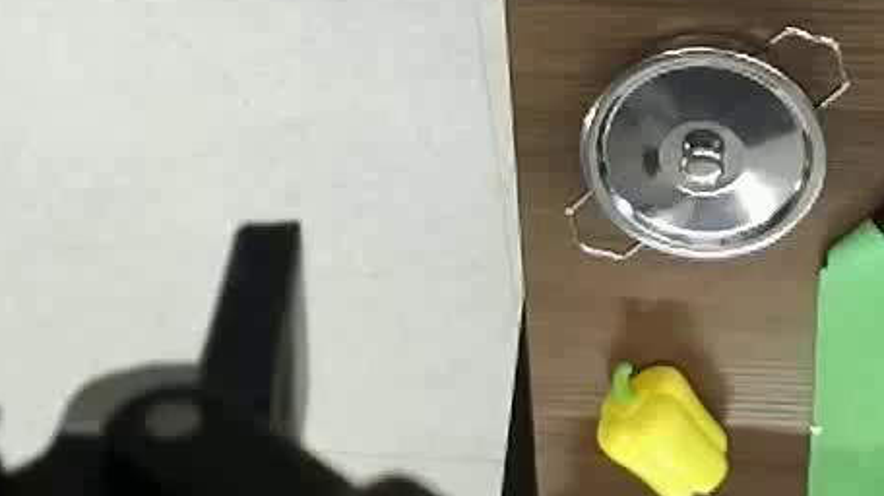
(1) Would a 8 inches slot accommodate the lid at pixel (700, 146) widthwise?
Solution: Yes.
